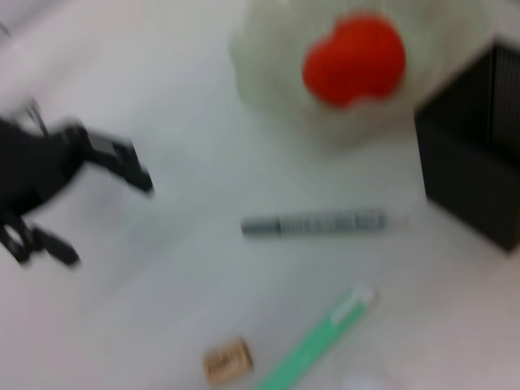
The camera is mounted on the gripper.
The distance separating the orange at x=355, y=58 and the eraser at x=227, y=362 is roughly 0.253 m.
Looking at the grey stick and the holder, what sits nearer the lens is the holder.
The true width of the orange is 0.085 m.
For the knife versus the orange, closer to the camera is the knife.
